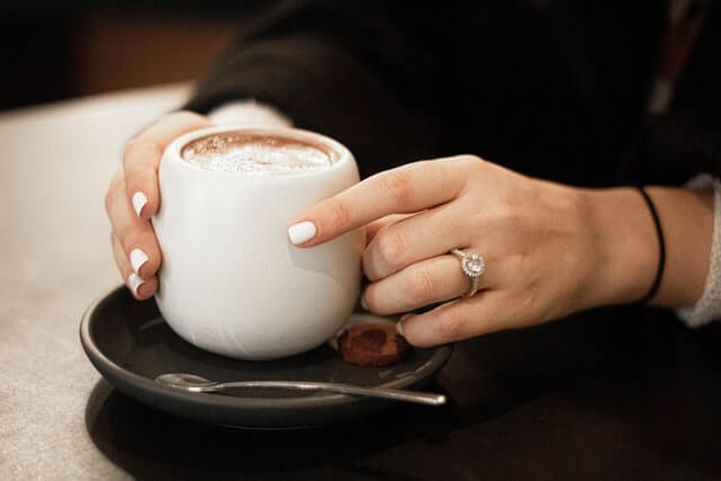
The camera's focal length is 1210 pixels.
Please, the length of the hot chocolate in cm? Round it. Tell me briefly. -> Approximately 6 cm.
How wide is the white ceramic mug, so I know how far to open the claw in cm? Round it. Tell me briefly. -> About 9 cm across.
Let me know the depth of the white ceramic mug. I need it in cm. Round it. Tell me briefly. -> The camera is 46 cm from the white ceramic mug.
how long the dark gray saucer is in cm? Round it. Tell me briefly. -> About 14 cm, I think.
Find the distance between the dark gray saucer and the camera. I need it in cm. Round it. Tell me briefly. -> It's 50 cm away.
